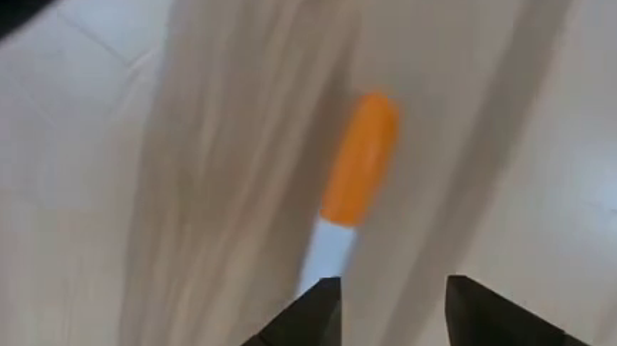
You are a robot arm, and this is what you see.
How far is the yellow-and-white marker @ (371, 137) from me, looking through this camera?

12.8 centimeters

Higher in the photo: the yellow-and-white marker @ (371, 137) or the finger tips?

the yellow-and-white marker @ (371, 137)

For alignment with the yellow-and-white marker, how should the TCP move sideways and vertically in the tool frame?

left 0.6 centimeters, then up 3.3 centimeters

